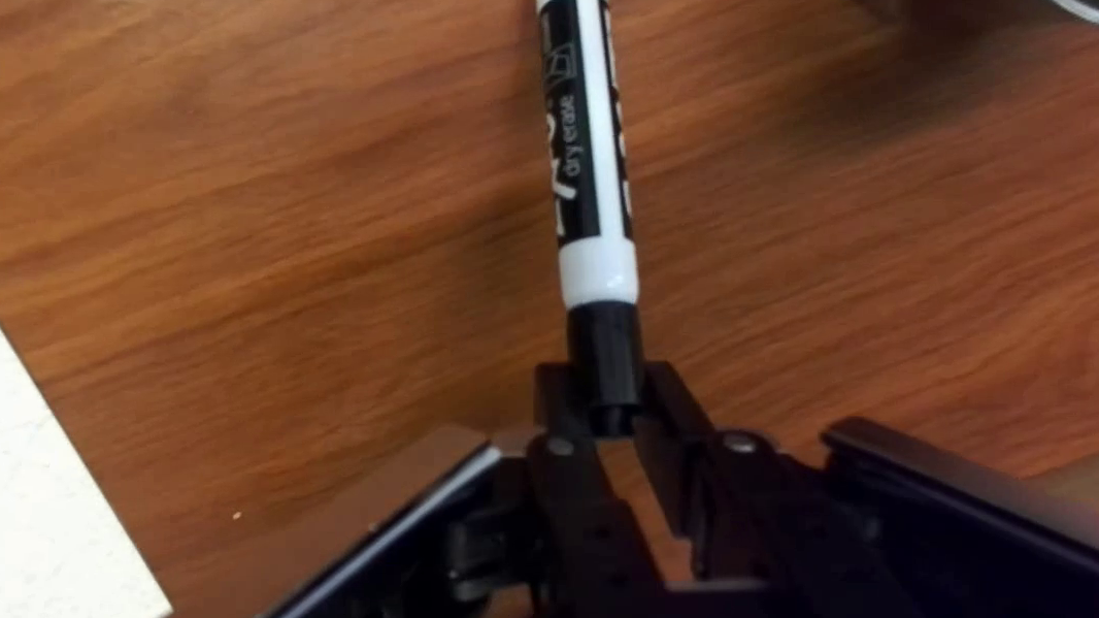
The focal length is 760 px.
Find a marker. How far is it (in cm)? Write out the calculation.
Position in the image: (587, 142)
Edge pixels: (553, 197), (628, 190)
Size in the image = sqrt((628 - 553)^2 + (197 - 190)^2) = 75 px
Real size: about 1.7 cm
Distance from the camera = focal length * real size / size in the image = 760 * 1.7 / 75 = 17.2 cm
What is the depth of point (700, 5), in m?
0.20
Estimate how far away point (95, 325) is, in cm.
21.6
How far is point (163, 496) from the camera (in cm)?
23.4
